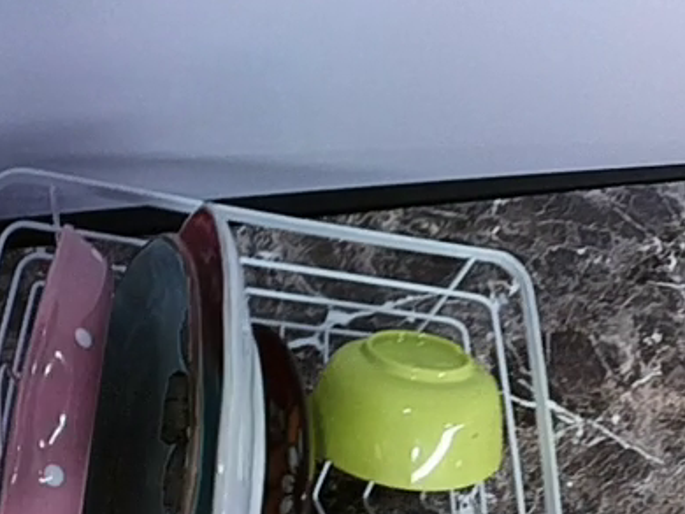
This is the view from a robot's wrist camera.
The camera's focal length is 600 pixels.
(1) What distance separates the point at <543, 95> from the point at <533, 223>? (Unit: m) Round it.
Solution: Approx. 0.12 meters.
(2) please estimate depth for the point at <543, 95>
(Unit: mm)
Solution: Approx. 471 millimeters.
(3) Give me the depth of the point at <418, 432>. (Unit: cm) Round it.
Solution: Approx. 27 centimeters.
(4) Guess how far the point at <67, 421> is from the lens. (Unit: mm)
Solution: Approx. 163 millimeters.
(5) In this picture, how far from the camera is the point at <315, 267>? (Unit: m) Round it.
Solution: Approx. 0.44 meters.
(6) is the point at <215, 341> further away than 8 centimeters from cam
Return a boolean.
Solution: True
